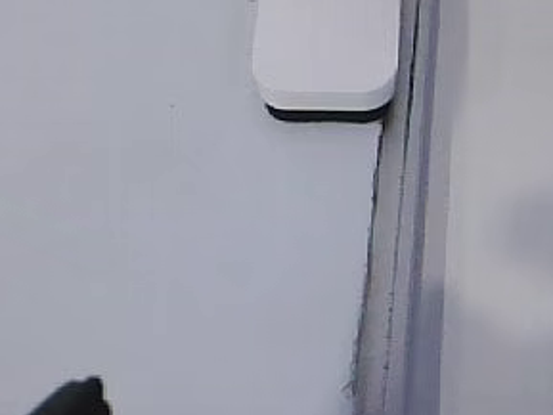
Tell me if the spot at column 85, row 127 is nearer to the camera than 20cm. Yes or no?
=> no
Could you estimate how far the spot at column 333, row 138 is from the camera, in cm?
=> Estimated at 40.2cm.
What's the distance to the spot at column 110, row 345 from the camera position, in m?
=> Estimated at 0.353m.
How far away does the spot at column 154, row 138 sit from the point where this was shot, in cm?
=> About 41.3cm from the camera.
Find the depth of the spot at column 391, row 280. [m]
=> 0.355m or so.
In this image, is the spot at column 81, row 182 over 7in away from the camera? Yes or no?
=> yes
